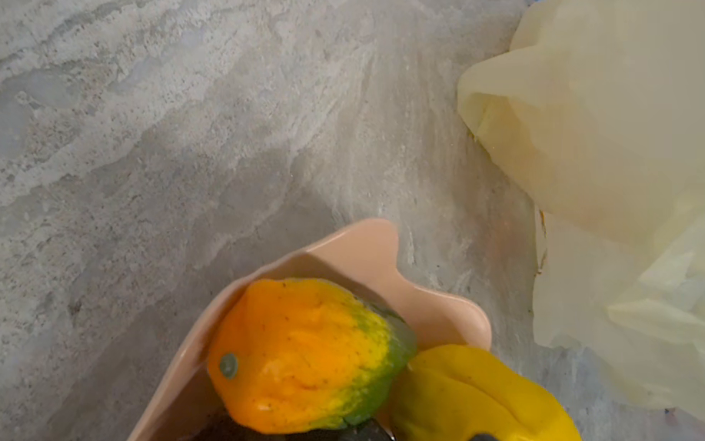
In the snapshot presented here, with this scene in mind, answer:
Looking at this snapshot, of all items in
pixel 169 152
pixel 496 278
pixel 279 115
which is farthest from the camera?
pixel 496 278

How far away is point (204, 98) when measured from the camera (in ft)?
0.783

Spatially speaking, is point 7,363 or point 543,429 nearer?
point 7,363

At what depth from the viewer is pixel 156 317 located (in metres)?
0.213

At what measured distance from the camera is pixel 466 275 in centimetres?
42.4

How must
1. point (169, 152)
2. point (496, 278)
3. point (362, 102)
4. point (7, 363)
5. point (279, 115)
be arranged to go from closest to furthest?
point (7, 363), point (169, 152), point (279, 115), point (362, 102), point (496, 278)

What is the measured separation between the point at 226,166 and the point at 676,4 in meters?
0.259

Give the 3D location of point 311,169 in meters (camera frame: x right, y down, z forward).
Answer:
(-0.025, -0.028, 0.297)

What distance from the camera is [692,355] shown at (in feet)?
0.985

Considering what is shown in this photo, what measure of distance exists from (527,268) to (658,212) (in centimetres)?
19.8

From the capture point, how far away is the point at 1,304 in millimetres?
162

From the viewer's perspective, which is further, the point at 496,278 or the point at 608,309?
the point at 496,278

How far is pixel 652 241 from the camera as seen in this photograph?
312mm

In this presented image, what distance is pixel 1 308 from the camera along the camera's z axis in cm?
16.3

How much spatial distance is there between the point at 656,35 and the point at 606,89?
0.119ft

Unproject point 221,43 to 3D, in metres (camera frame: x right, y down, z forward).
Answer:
(-0.067, -0.084, 0.248)

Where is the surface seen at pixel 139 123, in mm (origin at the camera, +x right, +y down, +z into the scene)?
(-93, -39, 209)

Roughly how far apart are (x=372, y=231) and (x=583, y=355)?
0.425 meters

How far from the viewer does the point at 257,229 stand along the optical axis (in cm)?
26.2

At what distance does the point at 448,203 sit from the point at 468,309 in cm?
14.0

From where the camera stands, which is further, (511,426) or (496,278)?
(496,278)

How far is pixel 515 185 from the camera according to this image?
0.506 m

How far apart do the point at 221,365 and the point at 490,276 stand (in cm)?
33.0
